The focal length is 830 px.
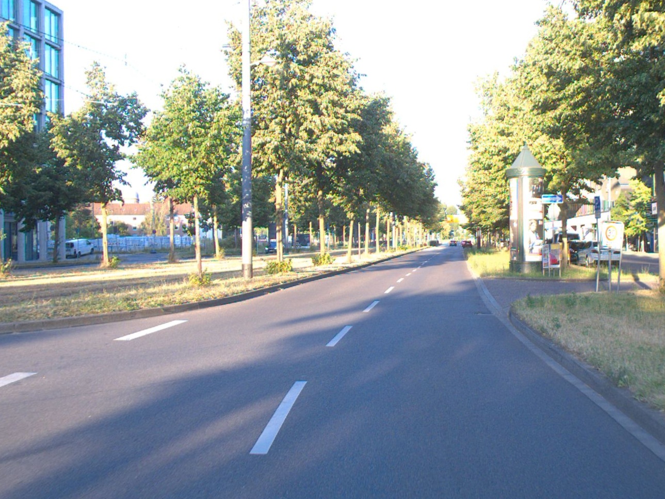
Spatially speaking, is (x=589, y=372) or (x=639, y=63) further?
(x=639, y=63)

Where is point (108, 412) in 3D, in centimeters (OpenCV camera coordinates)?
(-195, 135, 750)

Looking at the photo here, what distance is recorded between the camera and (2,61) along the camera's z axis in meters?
33.5

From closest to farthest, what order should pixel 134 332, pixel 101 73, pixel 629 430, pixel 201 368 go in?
pixel 629 430 < pixel 201 368 < pixel 134 332 < pixel 101 73

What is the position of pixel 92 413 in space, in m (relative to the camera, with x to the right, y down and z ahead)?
(-2.07, 1.36, 7.48)

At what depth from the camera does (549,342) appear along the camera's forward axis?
1142 centimetres

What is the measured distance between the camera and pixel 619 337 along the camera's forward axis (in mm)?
11097

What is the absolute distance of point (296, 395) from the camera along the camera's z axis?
816 centimetres

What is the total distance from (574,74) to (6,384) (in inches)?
570

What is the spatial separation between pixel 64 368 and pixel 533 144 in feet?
103

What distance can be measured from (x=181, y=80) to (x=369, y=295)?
300 inches

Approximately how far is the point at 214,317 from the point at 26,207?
52968 millimetres

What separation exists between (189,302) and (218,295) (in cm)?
178

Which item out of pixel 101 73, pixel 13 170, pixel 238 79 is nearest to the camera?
pixel 238 79

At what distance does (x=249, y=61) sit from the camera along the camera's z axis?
26.8m

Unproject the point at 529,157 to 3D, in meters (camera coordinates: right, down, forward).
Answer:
(8.49, -3.80, 35.46)

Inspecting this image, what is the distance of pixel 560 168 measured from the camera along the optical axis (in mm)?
37633

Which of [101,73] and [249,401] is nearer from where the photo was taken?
[249,401]

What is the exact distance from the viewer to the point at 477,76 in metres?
41.8

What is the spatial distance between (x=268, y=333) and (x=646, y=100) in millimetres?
10530

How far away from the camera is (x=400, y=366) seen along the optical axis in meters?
9.95

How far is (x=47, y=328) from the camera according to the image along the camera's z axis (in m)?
13.7

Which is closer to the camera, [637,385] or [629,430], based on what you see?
[629,430]
